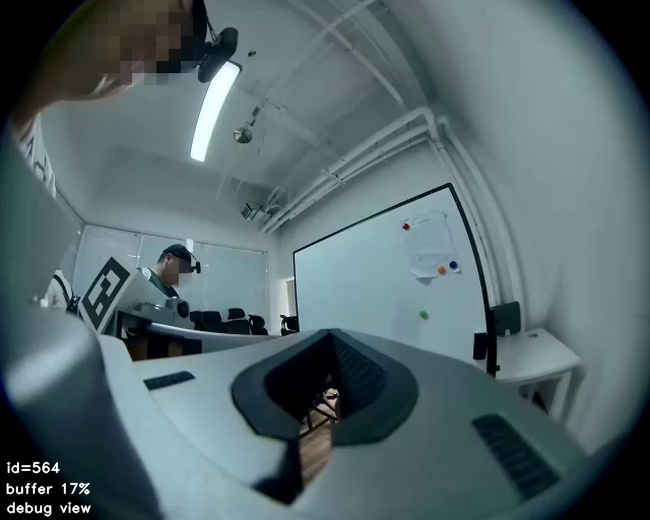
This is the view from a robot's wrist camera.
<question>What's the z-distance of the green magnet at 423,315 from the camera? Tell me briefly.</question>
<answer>1.9 ft, roughly.</answer>
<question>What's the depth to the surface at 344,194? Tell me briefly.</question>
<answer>Approximately 7.4 ft.</answer>
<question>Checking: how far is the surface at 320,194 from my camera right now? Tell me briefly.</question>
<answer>7.6 ft, roughly.</answer>
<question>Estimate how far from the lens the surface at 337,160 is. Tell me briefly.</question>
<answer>Roughly 5.7 ft from the viewpoint.</answer>
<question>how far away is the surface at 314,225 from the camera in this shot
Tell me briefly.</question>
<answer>It's 8.8 ft away.</answer>
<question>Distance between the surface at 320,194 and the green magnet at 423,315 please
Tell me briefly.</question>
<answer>Best guess: 7.2 ft.</answer>
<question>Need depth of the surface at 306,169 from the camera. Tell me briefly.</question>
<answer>Estimated at 8.9 ft.</answer>
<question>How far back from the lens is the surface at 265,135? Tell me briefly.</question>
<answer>6.7 ft from the camera.</answer>
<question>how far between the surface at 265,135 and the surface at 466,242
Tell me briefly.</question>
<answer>My estimate is 9.7 ft.</answer>
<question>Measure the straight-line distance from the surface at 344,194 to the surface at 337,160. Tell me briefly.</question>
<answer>I get 1.9 ft.</answer>
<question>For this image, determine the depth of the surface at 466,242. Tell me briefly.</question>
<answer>The depth is 1.6 ft.</answer>
